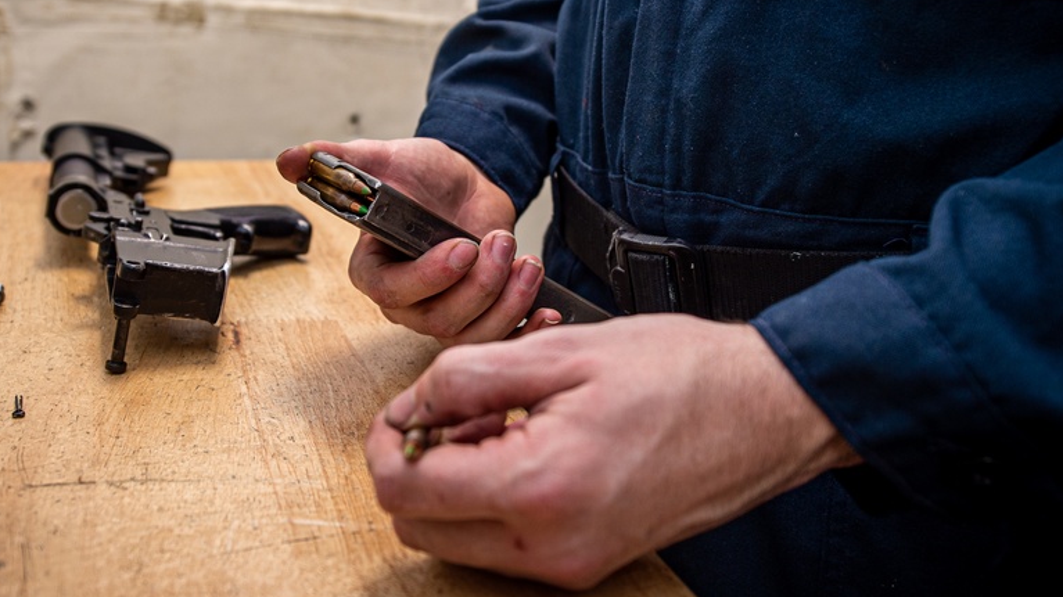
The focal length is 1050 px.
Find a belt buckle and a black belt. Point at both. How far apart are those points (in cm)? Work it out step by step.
Belt buckle: at (674, 273), depth ≈ 57.6 cm
Black belt: at (685, 265), depth ≈ 57.1 cm
Offset across the image ≈ 0.7 cm
Depth offset = 57.6 − 57.1 = 0.5 cm
Total distance = √(offset across the image² + depth offset²) = √(0.7² + 0.5²) = 0.9 cm
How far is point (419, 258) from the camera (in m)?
0.612
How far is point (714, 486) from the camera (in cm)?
40.9
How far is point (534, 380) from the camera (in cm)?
42.0
